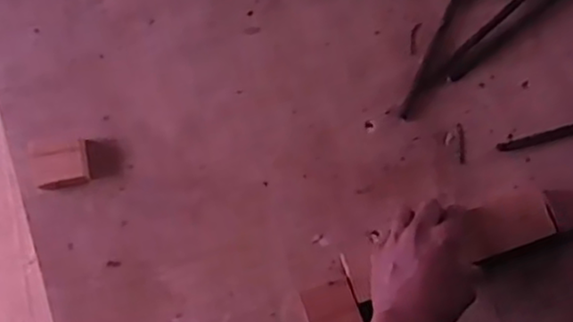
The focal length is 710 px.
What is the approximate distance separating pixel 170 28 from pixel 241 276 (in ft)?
0.88

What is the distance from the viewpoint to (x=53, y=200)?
28.26 inches

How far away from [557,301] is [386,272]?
198 millimetres

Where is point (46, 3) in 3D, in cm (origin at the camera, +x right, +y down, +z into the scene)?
(-24.3, -16.0, 77.9)

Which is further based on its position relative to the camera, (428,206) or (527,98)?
(527,98)

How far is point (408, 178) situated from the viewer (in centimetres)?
69.7

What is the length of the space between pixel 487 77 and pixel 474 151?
79 mm

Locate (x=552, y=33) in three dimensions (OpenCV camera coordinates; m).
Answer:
(0.273, -0.130, 0.714)

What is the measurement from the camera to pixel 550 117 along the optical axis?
2.265 feet

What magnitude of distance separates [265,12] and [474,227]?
1.014 ft

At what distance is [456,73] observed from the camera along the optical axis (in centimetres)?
70.8

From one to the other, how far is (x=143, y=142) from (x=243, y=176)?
0.11 meters

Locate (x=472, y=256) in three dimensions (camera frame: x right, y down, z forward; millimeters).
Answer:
(175, 89, 646)

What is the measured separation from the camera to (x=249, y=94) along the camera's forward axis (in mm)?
732

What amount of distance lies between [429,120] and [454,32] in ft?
0.31

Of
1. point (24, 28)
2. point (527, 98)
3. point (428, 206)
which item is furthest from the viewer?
point (24, 28)

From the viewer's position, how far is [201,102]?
2.416 feet

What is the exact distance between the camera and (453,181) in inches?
27.11

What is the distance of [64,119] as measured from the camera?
2.449ft

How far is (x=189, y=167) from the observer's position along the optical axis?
0.72 metres

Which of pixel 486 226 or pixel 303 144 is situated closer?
pixel 486 226

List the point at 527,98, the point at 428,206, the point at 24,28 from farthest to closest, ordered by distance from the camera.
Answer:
the point at 24,28 > the point at 527,98 > the point at 428,206
